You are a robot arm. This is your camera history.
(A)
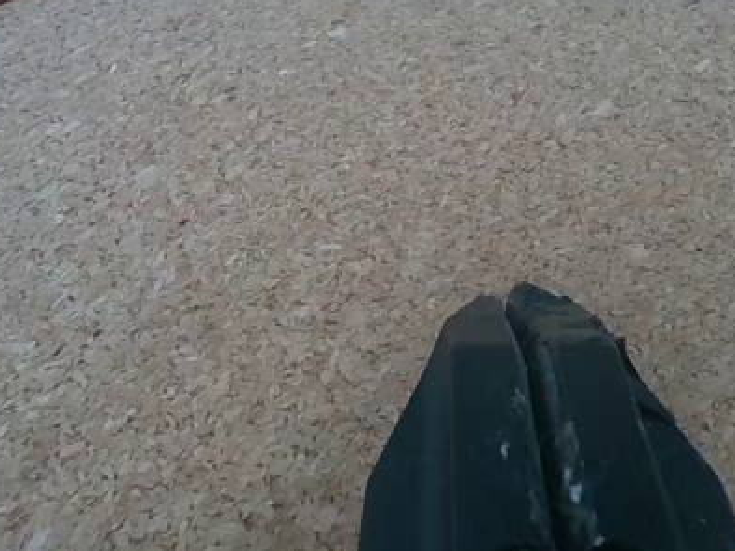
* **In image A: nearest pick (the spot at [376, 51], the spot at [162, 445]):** The spot at [162, 445].
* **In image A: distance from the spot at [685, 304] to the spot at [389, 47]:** 8.5cm.
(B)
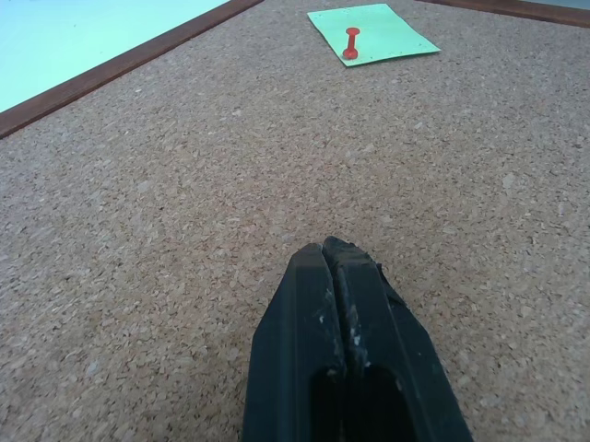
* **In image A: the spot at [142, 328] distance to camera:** 11.7cm.
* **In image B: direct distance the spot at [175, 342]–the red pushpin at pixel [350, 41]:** 16.4cm.
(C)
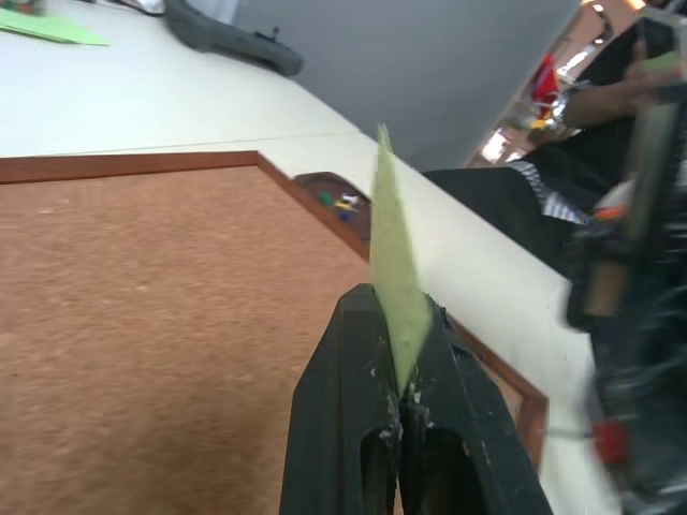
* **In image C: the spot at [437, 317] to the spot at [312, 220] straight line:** 25.0cm.
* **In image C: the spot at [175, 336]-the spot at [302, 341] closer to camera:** The spot at [175, 336].
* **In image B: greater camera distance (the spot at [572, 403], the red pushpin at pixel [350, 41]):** The red pushpin at pixel [350, 41].
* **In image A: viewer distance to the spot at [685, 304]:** 10.6cm.
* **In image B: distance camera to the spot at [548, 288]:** 9.8cm.
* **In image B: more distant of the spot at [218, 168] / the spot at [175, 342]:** The spot at [218, 168].
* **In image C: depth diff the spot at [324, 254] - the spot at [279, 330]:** 7.9cm.
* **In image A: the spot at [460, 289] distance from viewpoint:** 11.4cm.
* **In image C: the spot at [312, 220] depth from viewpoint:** 31.6cm.
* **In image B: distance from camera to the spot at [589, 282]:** 9.9cm.
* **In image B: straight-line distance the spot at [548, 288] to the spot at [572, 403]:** 3.0cm.
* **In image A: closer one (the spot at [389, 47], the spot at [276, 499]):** The spot at [276, 499].
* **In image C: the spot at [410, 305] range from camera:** 7.2cm.
